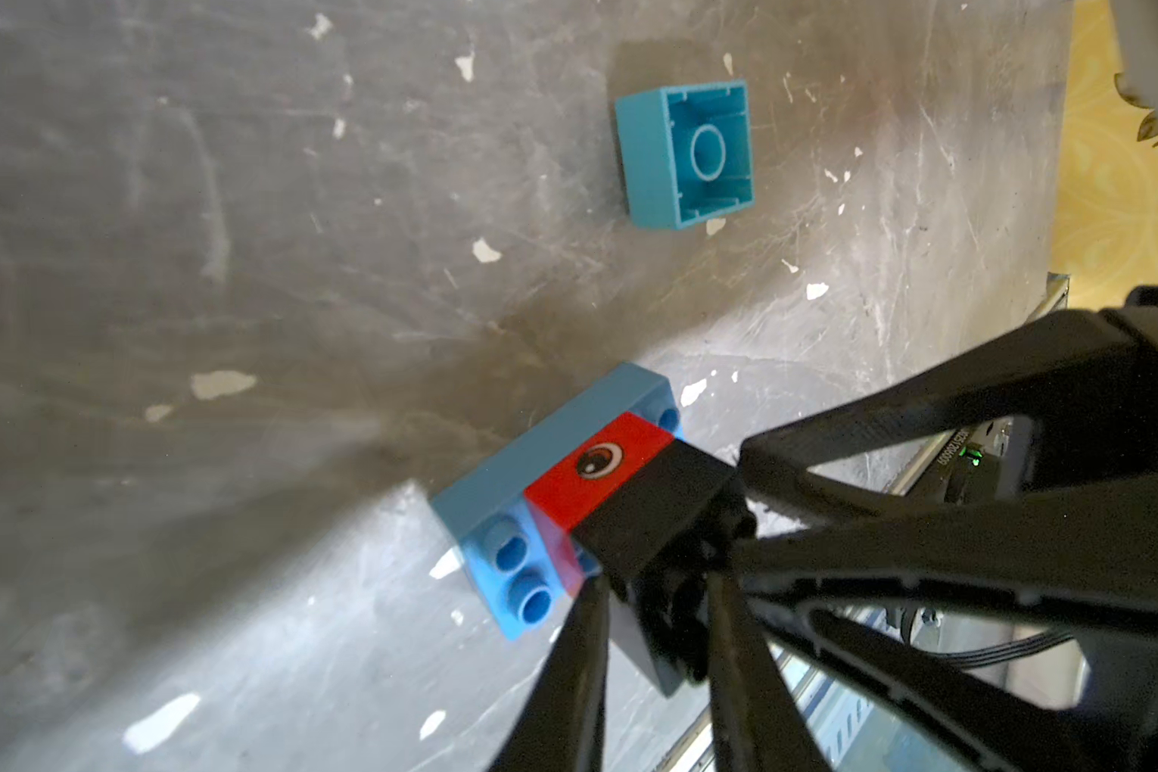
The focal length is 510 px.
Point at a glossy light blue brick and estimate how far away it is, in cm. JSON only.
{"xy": [683, 129], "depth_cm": 13.2}
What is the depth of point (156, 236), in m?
0.083
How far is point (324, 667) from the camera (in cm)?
10.9
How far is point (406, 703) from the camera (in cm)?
12.2
